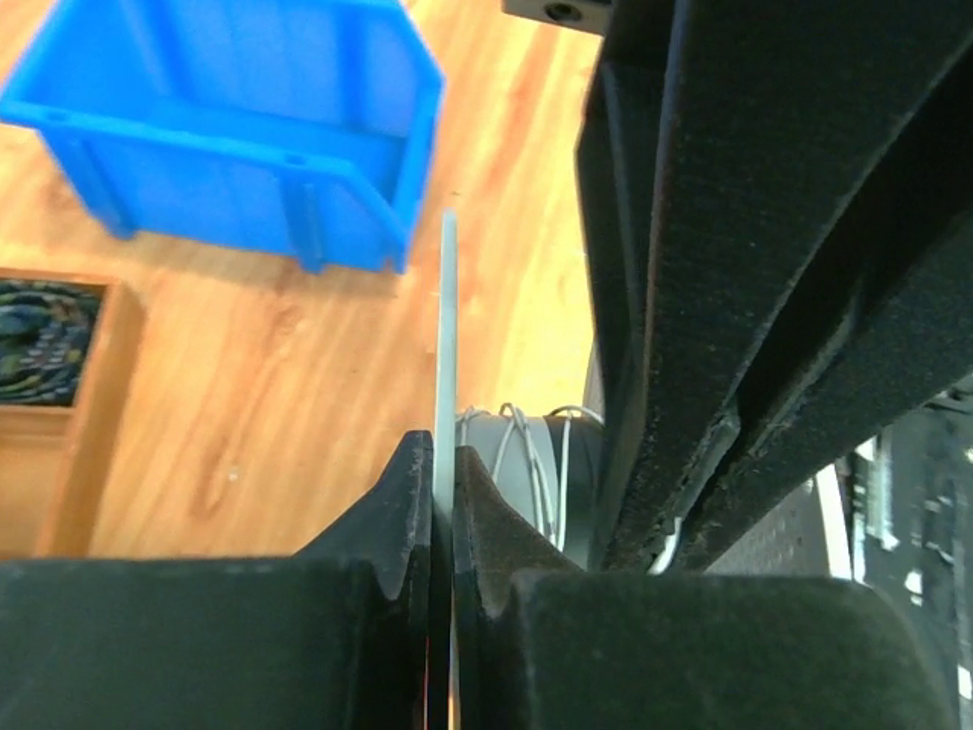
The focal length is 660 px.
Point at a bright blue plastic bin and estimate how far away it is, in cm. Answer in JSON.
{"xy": [231, 114], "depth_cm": 51.7}
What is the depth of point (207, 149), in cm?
36.0
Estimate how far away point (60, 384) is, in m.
0.36
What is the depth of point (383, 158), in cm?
51.1
